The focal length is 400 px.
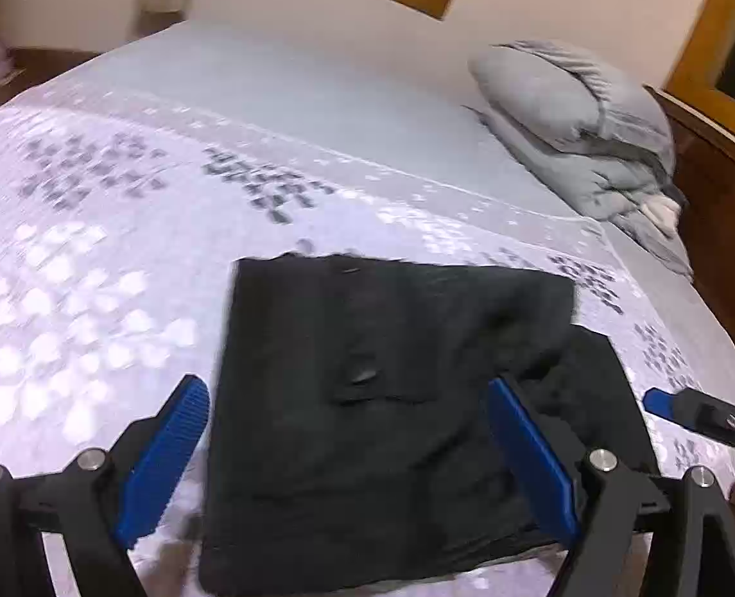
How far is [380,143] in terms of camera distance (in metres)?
0.778

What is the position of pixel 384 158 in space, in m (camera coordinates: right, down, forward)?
(0.035, -0.268, 0.725)

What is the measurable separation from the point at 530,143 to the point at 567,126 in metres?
0.171

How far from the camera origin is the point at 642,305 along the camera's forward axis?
0.675m

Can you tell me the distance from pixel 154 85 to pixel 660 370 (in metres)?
1.056

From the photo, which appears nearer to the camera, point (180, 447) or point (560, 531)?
point (560, 531)

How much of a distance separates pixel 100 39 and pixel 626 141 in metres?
2.458

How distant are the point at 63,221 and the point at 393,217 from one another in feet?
1.375

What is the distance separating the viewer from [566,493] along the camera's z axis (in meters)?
0.069

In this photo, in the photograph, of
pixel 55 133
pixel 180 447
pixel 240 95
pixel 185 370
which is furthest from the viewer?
pixel 240 95

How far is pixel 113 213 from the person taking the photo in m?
0.323

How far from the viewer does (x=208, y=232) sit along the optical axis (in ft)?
1.188

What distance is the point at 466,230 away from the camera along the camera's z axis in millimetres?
613

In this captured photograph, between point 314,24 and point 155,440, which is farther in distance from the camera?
point 314,24

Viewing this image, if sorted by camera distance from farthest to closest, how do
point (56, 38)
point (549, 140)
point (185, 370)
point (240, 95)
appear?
1. point (56, 38)
2. point (549, 140)
3. point (240, 95)
4. point (185, 370)

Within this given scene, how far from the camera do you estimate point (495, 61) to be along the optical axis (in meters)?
1.197

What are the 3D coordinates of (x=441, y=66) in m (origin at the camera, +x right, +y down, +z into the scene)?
(0.416, -1.235, 1.823)

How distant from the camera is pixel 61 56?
1.408 metres

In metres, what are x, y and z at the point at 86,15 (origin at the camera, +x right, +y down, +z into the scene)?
(-1.500, -1.509, 1.278)

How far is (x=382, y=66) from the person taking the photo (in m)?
1.791

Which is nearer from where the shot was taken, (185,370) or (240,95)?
(185,370)

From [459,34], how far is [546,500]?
87.42 inches

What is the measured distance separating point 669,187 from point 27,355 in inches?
65.02
